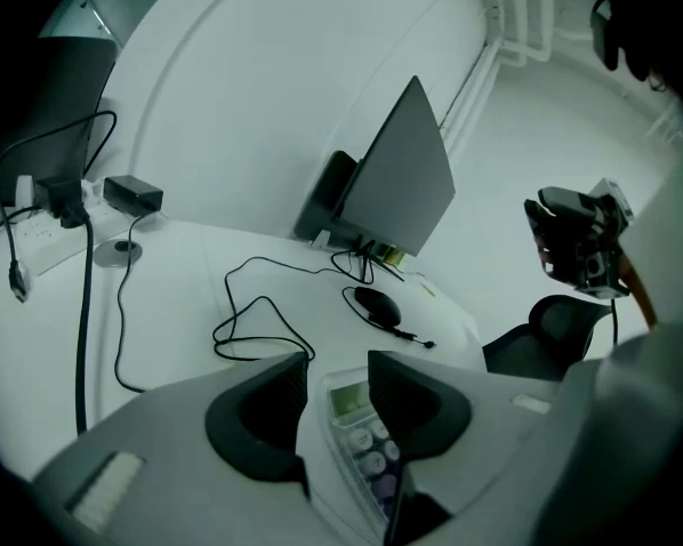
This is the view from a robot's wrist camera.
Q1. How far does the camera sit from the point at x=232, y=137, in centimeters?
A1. It's about 27.6 centimeters away.

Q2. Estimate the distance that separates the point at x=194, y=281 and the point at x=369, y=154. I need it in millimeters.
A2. 352 millimeters

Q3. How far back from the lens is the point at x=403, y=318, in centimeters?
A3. It's 39.5 centimeters away.

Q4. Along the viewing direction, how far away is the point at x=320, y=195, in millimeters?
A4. Its depth is about 391 millimeters.

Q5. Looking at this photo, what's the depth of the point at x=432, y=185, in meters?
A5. I'd estimate 0.503 meters.

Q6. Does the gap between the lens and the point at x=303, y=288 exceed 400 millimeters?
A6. No

